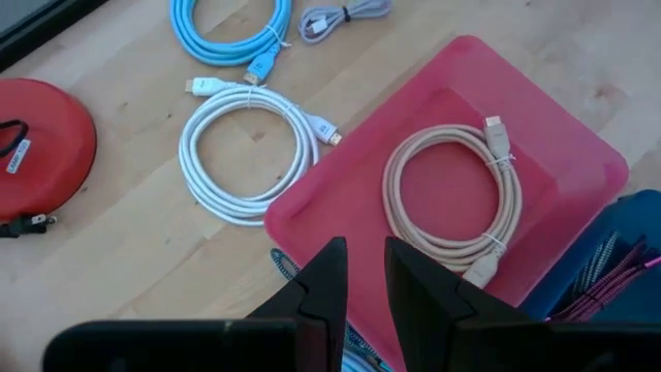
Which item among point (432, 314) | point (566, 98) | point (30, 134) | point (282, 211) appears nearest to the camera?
point (432, 314)

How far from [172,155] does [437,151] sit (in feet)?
0.895

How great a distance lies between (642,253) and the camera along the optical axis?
0.294 metres

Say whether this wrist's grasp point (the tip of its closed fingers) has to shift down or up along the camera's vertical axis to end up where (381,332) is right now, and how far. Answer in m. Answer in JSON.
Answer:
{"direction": "down", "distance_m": 0.110}

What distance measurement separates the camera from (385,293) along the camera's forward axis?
31.2 centimetres

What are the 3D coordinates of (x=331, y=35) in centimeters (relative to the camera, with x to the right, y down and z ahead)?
(-0.3, -17.4, 37.7)

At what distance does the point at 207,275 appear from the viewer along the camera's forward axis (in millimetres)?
317

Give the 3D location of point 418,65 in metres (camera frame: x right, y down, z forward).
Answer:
(0.094, -0.137, 0.368)

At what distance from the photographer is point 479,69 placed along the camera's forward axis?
12.57 inches

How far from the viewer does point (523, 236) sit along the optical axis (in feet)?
1.057

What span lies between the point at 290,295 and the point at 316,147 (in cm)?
27.0

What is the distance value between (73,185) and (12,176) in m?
0.048

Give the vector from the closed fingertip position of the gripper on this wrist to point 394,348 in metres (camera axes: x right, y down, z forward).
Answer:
(0.043, 0.122, 0.185)

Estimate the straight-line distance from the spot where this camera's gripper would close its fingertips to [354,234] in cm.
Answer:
21.7

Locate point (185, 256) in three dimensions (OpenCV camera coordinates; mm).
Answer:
(-143, 65, 320)

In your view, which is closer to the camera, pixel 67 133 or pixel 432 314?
pixel 432 314

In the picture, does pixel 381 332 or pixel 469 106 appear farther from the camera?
pixel 469 106

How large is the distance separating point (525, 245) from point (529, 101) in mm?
134

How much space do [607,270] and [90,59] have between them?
567 millimetres

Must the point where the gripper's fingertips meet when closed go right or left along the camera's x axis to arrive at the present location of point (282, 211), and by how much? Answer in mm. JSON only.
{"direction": "left", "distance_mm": 53}

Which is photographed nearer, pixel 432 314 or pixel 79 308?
pixel 432 314

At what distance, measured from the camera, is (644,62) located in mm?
370

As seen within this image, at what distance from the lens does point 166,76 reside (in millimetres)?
365

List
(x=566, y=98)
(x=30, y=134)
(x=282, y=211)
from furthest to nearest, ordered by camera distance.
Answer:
(x=566, y=98)
(x=30, y=134)
(x=282, y=211)

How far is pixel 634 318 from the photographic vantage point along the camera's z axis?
0.304 meters

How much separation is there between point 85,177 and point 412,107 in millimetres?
344

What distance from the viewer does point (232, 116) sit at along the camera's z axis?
354 millimetres
